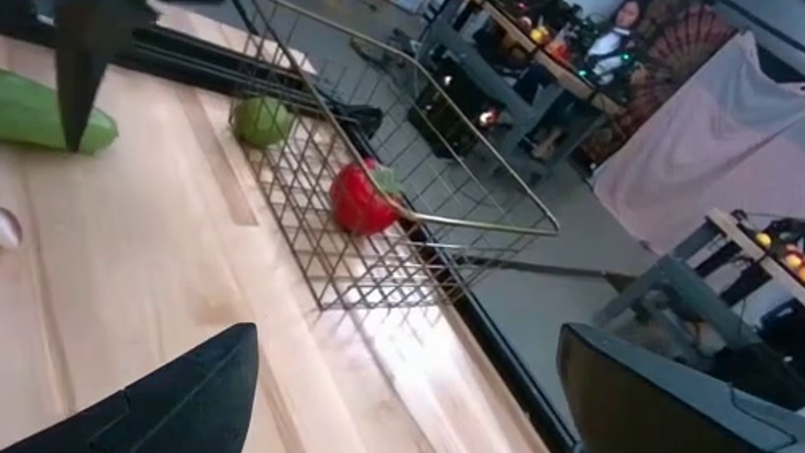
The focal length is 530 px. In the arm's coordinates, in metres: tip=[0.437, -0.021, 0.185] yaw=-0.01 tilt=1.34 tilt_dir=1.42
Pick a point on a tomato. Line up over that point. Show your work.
Tomato: at (363, 210)
Where the gripper would land: below the picture
Gap right in the picture: about 0.065 m
Gap up in the picture: about 0.336 m
Picture right, in the arm's axes = (cos(yaw), sin(yaw)) = (cos(-0.01), sin(-0.01)) = (1.000, -0.010)
Picture up, in the arm's axes = (-sin(yaw), cos(yaw)) = (0.010, 1.000)
Move = gap right * picture right + gap up * picture up = 0.065 * (1.000, -0.010) + 0.336 * (0.010, 1.000) = (0.068, 0.335) m
Target = tip + move = (0.437, -0.021) + (0.068, 0.335) = (0.505, 0.314) m
Length of the move = sqrt(0.068^2 + 0.335^2) = 0.342 m
Lined up to begin with (within 0.02 m)? 0.342 >= 0.02, so no
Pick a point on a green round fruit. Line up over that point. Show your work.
Green round fruit: at (263, 123)
Where the gripper would land: below the picture
Gap right in the picture: about -0.045 m
Gap up in the picture: about 0.405 m
Picture right, in the arm's axes = (cos(yaw), sin(yaw)) = (cos(-0.01), sin(-0.01)) = (1.000, -0.010)
Picture up, in the arm's axes = (-sin(yaw), cos(yaw)) = (0.010, 1.000)
Move = gap right * picture right + gap up * picture up = -0.045 * (1.000, -0.010) + 0.405 * (0.010, 1.000) = (-0.041, 0.405) m
Target = tip + move = (0.437, -0.021) + (-0.041, 0.405) = (0.396, 0.384) m
Length of the move = sqrt((-0.041)^2 + 0.405^2) = 0.407 m
Lined up to begin with (within 0.02 m)? 0.407 >= 0.02, so no
